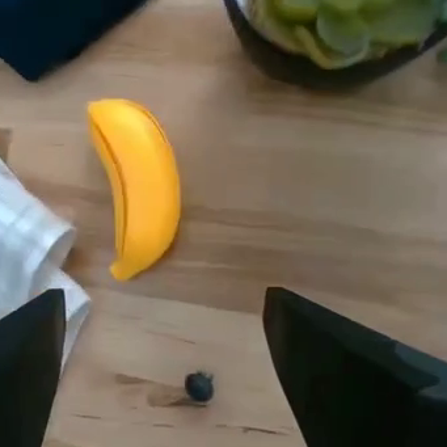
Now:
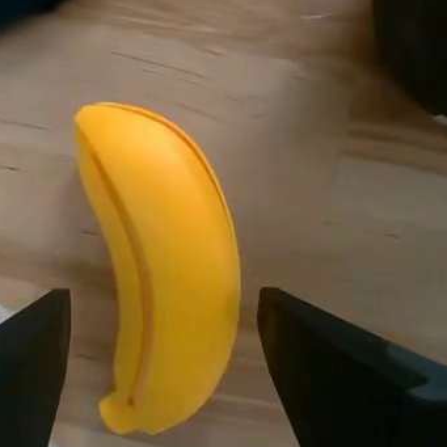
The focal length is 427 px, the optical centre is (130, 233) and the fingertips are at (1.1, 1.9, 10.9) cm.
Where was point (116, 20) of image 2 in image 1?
[110, 57]
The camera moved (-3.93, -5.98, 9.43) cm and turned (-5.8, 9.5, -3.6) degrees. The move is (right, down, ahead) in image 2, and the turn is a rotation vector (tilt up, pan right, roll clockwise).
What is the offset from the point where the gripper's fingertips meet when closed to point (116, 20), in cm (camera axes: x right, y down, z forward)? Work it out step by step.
Same point in image 1: (110, 57)
Lens distortion: small
Without the rotation = (110, 57) rotated by (5.8, -9.5, 3.6) degrees = (48, -4)
Disparity in x = 48 - 116 = -68 px
Pixels from centre = 48 - 130 = -82 px
Depth = (focal length × move right - pixels from centre × move ahead) / disparity = (427 × (-3.93) - (-82) × 9.43) / (-68) = (-1678.11 - (-773.26)) / (-68) = -904.85 / (-68) = 13.3 cm
Right of the camera = (x - centre x) × depth / focal length = (116 - 130) × 13.3 / 427 = -0.4 cm
Down from the camera = (y - centre y) × depth / focal length = (20 - 233) × 13.3 / 427 = -6.6 cm
Offset = (right, down, depth) - fingertips = (-0.4, -6.6, 13.3) - (1.1, 1.9, 10.9) = (-1.5, -8.5, 2.4) cm
Between the fingers? no
